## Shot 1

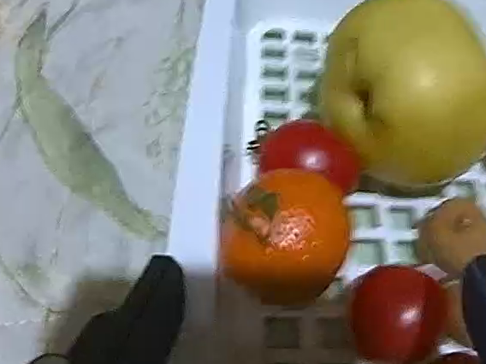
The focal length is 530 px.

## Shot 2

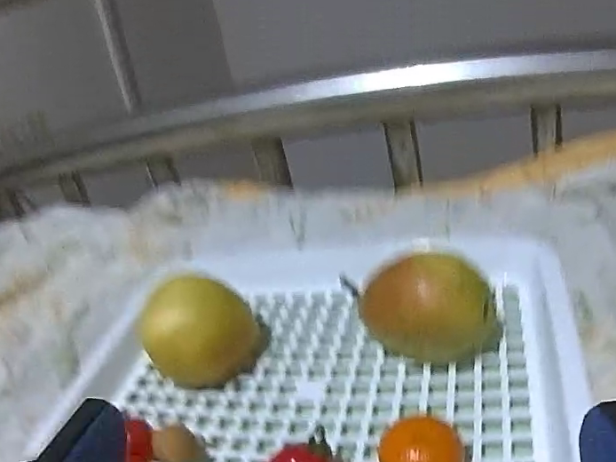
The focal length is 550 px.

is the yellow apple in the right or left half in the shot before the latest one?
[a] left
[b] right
[b]
